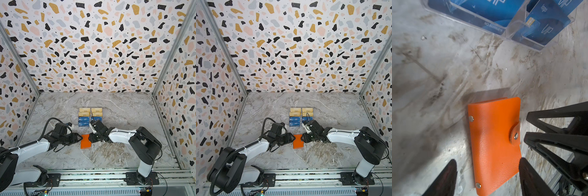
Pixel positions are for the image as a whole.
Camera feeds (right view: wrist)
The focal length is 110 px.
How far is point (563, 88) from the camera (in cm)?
31.1
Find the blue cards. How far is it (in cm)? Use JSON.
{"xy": [544, 25], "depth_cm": 15.5}
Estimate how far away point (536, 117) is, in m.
0.16
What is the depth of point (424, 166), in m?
0.10
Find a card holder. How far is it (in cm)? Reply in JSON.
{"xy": [494, 141], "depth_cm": 13.0}
